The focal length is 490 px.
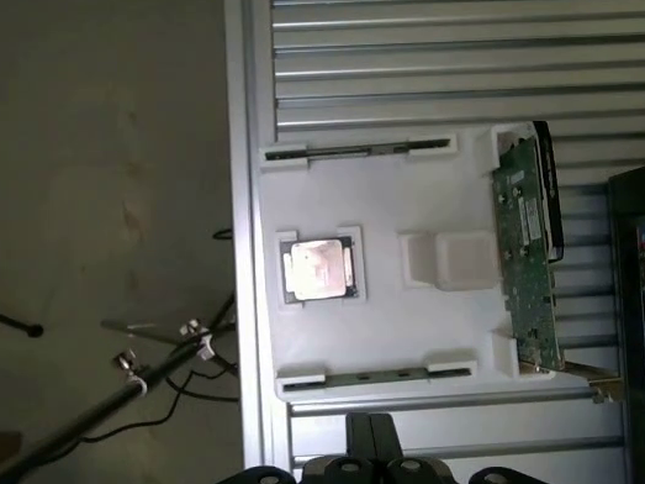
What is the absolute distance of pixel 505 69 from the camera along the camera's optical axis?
38.2cm

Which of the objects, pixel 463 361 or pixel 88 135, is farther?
pixel 88 135

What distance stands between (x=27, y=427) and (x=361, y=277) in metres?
1.25

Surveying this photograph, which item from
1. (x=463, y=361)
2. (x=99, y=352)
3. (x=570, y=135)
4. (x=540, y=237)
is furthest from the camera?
(x=99, y=352)

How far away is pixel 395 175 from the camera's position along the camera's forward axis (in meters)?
0.37

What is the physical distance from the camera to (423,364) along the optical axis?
1.187 ft

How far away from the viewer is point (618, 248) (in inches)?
14.14

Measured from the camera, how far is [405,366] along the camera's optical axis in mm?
362

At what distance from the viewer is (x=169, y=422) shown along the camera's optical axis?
1.22m

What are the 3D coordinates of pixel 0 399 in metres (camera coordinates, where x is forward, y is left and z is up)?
(1.235, 0.817, -0.400)

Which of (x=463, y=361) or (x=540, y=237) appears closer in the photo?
(x=540, y=237)

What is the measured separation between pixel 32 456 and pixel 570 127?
0.47 m

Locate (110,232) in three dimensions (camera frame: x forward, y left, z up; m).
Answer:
(1.249, 0.542, 0.023)

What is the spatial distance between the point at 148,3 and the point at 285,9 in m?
1.08

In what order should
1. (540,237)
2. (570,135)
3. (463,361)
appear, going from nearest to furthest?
(540,237)
(463,361)
(570,135)

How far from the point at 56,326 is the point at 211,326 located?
0.61 metres

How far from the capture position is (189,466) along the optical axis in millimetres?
1210

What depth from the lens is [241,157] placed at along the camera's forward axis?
0.38 meters

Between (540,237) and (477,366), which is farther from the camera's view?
(477,366)

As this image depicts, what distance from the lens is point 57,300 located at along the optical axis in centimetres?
124.4

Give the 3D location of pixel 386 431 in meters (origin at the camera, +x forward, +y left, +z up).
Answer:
(0.136, -0.018, -0.054)

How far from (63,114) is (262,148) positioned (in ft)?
3.79

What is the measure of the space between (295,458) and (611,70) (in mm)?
394
